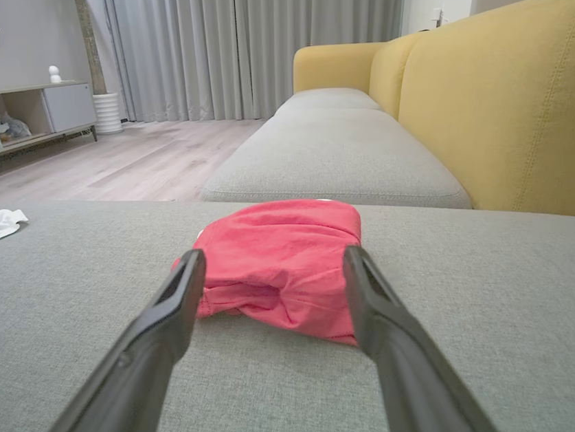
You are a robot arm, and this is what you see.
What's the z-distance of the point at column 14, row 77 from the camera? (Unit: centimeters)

approx. 251.3 cm

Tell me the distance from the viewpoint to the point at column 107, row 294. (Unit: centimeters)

approx. 29.6 cm

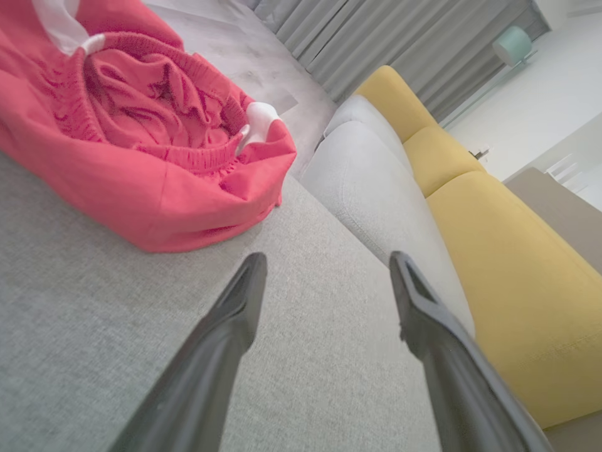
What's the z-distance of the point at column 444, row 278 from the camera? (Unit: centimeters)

approx. 77.4 cm

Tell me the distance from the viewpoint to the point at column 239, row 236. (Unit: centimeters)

approx. 26.4 cm

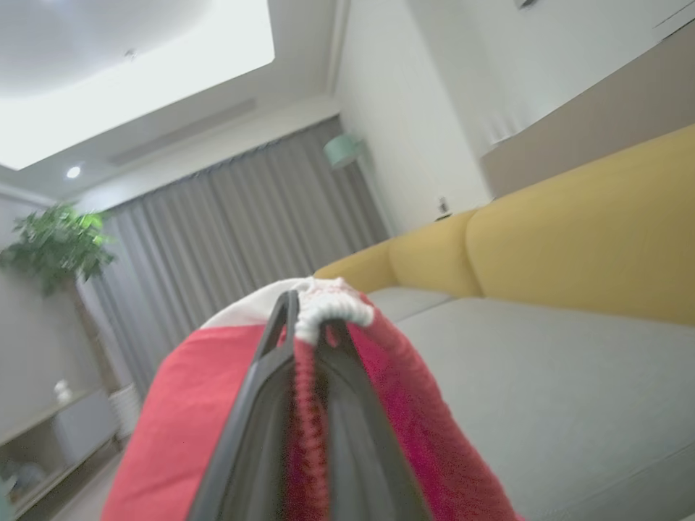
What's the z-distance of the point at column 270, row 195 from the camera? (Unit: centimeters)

approx. 364.0 cm

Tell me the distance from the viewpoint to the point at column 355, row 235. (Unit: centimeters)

approx. 374.5 cm

